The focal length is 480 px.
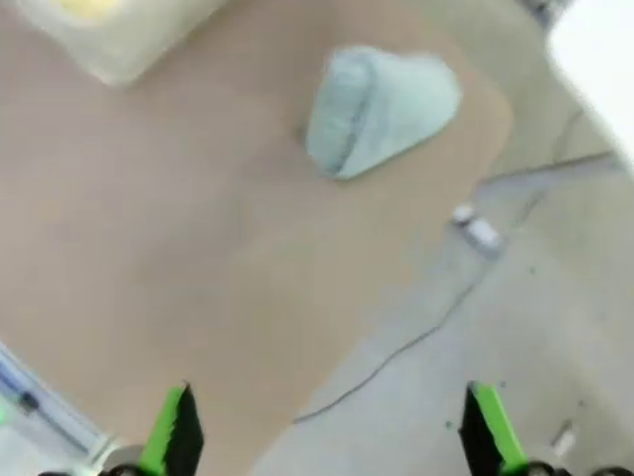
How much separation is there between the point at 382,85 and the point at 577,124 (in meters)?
1.672

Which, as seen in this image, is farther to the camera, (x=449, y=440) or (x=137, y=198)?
(x=449, y=440)

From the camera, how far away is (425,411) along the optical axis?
1.520 m

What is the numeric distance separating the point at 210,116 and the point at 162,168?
0.072 m

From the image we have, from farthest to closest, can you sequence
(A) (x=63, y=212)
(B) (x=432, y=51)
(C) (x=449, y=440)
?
(C) (x=449, y=440) → (B) (x=432, y=51) → (A) (x=63, y=212)

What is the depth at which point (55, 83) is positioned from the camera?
0.442 m

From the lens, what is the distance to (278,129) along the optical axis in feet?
1.621

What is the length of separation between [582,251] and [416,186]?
4.927ft

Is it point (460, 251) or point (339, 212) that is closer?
point (339, 212)

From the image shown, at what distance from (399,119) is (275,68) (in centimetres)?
17.0

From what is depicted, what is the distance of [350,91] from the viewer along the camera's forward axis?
32.8 centimetres

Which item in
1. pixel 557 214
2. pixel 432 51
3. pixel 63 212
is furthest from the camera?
pixel 557 214

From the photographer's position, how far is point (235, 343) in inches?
18.91

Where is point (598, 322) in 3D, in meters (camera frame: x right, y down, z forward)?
(1.143, 0.338, 1.710)

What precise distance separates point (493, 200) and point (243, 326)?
4.436ft

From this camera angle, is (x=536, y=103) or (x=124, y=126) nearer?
(x=124, y=126)

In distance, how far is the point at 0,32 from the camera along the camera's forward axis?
426mm

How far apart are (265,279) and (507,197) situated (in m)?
1.373

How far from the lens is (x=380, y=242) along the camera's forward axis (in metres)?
0.516

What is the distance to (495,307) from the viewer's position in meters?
1.595

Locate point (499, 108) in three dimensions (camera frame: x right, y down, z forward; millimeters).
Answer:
(226, -164, 560)

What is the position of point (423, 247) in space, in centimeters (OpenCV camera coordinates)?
(11.8, 1.1, 52.9)

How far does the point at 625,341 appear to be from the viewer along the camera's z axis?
1.748 metres
